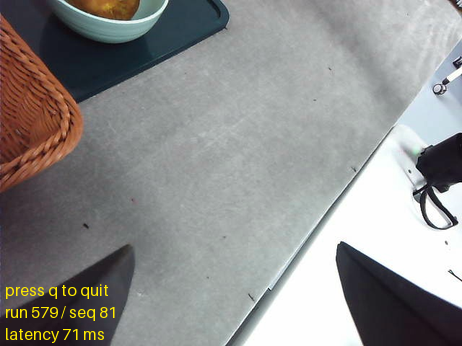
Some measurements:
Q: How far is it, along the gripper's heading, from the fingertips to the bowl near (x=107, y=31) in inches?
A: approx. 8.9 inches
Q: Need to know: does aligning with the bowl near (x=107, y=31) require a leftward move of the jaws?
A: yes
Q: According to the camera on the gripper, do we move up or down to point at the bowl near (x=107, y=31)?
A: up
